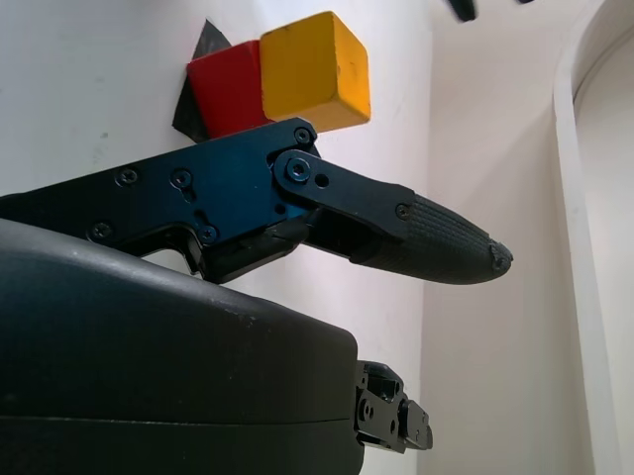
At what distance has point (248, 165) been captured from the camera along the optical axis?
0.285 feet

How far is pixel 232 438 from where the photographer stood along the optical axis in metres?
0.07

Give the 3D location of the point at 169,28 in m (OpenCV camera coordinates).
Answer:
(-0.088, -0.120, 0.219)

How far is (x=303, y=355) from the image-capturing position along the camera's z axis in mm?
78

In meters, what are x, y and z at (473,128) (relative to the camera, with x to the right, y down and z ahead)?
(0.255, -0.191, 0.670)

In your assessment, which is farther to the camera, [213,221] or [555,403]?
[555,403]

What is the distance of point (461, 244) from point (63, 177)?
0.17 metres

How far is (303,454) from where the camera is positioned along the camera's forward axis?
0.251 ft

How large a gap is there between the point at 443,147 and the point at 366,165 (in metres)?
0.29

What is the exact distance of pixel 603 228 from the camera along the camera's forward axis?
565mm

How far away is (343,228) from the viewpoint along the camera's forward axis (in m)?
0.10

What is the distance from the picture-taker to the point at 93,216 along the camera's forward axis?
0.07m

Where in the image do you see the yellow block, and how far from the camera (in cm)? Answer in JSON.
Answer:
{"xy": [314, 71], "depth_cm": 19.3}

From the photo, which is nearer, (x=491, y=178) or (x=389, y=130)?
(x=389, y=130)

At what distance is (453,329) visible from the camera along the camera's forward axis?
22.12 inches

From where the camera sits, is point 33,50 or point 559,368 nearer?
point 33,50

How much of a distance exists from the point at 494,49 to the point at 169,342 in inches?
32.09

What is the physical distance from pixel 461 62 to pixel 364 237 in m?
0.75
